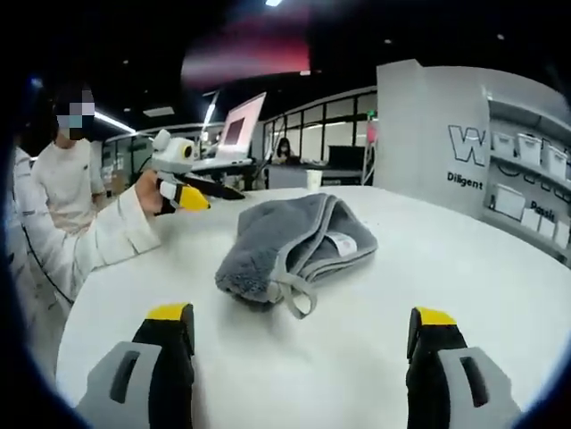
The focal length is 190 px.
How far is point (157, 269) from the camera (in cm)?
21.7
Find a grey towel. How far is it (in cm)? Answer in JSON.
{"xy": [292, 241], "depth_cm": 18.3}
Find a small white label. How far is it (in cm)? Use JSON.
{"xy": [345, 245], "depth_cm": 23.0}
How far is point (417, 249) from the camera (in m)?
0.312
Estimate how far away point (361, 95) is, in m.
3.128
